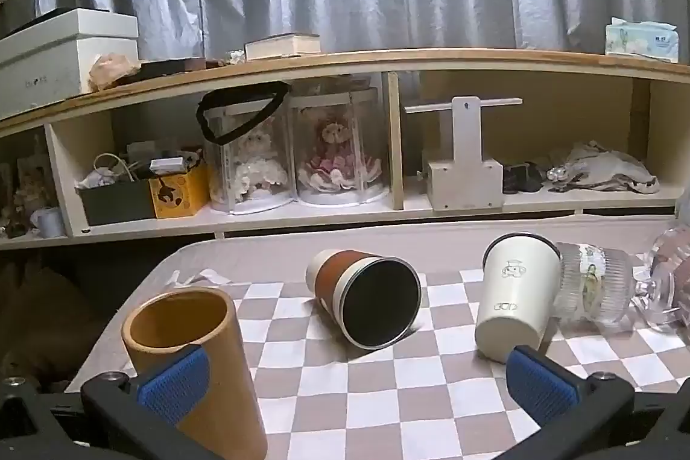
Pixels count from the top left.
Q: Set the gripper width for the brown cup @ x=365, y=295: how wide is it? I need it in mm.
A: 84 mm
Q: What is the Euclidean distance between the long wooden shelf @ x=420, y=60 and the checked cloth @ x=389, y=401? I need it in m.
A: 0.574 m
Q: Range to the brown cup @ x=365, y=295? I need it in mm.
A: 398 mm
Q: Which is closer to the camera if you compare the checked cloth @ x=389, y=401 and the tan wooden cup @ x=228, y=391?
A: The tan wooden cup
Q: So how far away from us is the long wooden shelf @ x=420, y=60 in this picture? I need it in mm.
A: 710 mm
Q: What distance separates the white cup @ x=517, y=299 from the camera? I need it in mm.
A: 354 mm
